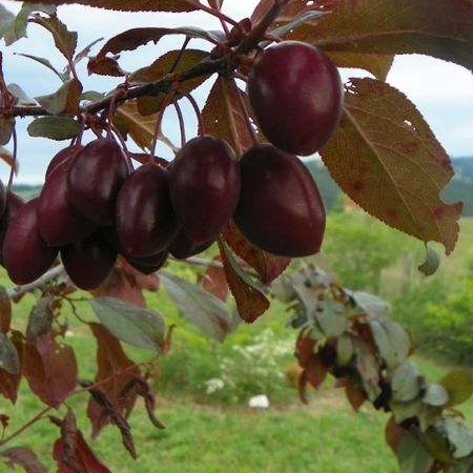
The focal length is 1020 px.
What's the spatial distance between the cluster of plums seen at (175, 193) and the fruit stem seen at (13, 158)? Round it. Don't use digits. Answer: Four inches.
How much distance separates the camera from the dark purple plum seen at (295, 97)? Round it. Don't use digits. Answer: Ten inches.
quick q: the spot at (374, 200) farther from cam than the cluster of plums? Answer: Yes.
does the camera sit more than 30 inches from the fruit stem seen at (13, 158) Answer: No.
